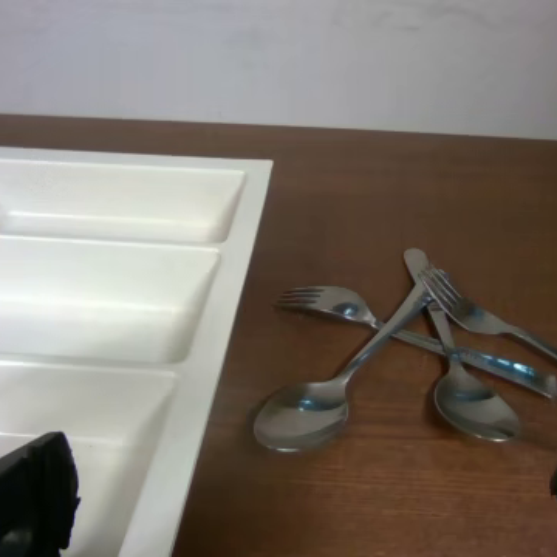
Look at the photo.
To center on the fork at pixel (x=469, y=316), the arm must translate right.
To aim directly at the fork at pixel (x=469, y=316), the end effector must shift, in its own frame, down.
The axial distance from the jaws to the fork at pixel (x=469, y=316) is 22.7 cm.
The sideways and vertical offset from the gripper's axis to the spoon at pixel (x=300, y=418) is 0.8 cm left and 10.0 cm down.
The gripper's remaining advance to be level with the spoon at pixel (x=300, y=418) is 13.0 cm.
